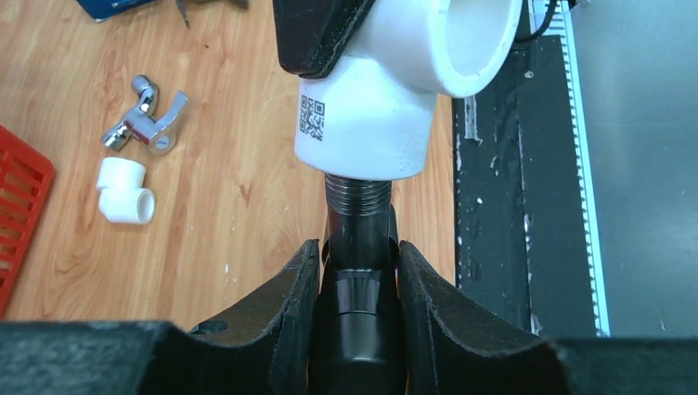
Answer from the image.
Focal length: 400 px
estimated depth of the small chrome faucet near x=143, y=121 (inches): 15.8
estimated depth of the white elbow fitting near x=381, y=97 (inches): 3.6
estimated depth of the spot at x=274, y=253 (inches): 14.9
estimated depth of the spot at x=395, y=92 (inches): 3.6
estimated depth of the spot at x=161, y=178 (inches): 16.0
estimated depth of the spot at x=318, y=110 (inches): 3.8
